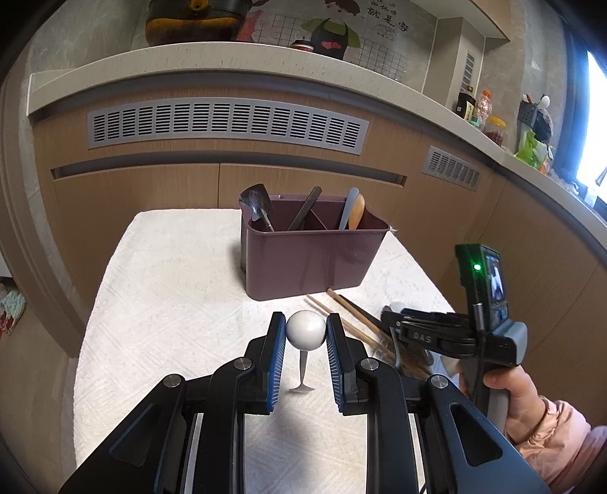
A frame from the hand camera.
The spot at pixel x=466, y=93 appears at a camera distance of 65.5 cm.
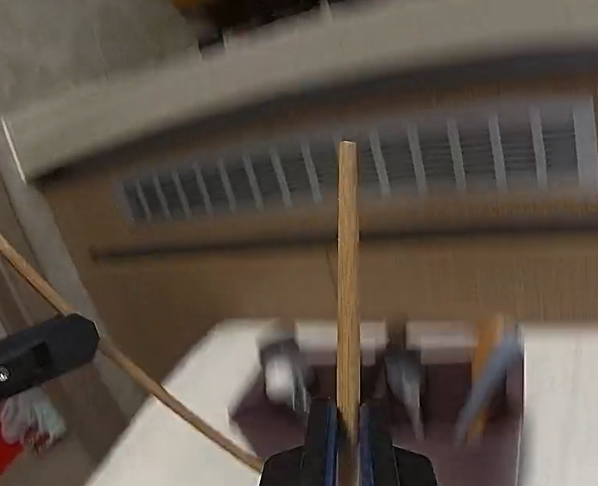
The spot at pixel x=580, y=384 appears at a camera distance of 35.7 cm.
